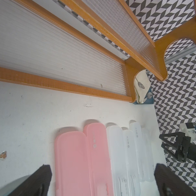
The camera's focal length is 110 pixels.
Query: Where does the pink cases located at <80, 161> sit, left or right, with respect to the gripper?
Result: That's left.
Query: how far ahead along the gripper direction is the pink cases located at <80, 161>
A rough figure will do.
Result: 11 centimeters forward.
